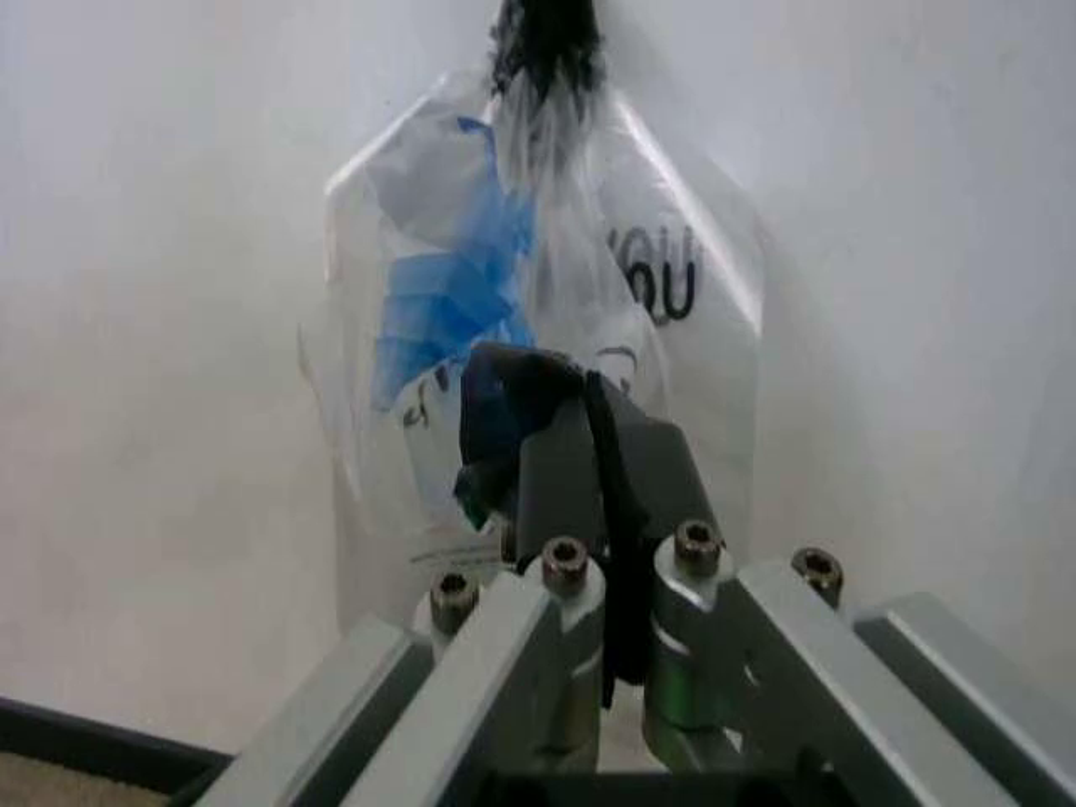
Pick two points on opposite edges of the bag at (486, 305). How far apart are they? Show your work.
Physical span ~ 37.7 cm
Endpoints: (302, 333), (761, 264)
Span in pixels = sqrt((761 - 302)**2 + (333 - 264)**2) = 464 px
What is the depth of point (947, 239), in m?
0.39
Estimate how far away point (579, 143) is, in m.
0.39
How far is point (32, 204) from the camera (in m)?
0.51
